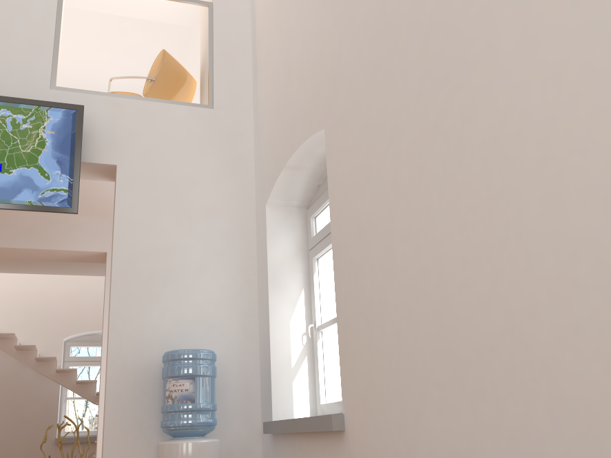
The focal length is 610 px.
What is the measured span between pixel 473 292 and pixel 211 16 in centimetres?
430

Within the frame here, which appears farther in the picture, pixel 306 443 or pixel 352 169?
pixel 306 443

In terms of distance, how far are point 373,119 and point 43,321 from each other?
29.2ft

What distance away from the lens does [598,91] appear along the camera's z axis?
163 cm

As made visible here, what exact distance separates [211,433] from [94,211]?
343cm

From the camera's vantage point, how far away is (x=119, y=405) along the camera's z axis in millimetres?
4261

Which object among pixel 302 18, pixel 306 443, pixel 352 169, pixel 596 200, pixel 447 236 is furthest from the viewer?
pixel 302 18

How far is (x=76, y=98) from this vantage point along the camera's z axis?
16.0 feet

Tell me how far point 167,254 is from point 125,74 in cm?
160

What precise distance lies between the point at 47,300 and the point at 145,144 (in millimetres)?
6490

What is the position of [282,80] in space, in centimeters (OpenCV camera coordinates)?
(-17, -110, 454)

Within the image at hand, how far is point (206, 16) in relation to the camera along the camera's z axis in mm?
5553

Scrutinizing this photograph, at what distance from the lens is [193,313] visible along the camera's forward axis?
15.2 feet

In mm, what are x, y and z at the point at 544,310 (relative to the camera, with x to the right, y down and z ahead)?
(691, 237, 1769)

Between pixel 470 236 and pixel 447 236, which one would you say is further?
pixel 447 236

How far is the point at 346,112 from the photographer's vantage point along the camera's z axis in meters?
3.30

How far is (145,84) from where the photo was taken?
5.13 meters

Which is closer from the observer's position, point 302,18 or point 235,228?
point 302,18

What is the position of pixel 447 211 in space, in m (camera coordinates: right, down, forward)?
(0.53, -0.06, 2.29)

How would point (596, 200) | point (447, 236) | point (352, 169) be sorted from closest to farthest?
point (596, 200), point (447, 236), point (352, 169)

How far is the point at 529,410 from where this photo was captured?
180 centimetres

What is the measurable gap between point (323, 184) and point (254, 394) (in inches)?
65.8

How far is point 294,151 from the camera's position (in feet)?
13.6
